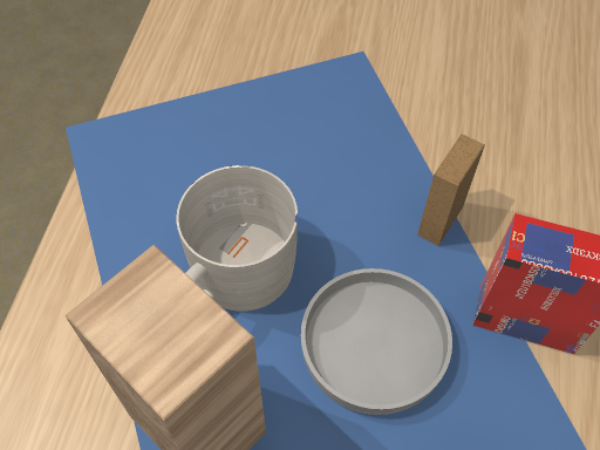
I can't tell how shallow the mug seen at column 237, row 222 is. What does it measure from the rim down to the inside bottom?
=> 70 mm
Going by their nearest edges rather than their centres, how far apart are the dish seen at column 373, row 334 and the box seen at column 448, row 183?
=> 46 mm
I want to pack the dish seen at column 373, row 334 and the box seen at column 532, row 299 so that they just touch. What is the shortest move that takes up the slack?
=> 22 mm
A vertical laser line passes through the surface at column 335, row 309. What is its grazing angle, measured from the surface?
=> 90°
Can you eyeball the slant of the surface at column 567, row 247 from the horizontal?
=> 0°
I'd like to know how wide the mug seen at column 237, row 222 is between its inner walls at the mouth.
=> 79 mm
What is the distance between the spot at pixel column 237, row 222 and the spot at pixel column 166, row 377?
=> 242 mm
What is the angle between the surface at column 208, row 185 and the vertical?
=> 0°
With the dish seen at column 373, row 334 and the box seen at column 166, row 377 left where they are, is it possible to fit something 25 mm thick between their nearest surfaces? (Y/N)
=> Y
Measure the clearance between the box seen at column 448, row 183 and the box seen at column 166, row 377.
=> 191 mm
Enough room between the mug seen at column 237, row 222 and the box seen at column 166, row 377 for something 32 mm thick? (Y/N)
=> N
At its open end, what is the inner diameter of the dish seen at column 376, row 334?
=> 99 mm
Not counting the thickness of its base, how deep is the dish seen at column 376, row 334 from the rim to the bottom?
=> 14 mm
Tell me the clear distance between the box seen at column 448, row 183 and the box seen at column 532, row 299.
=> 44 mm
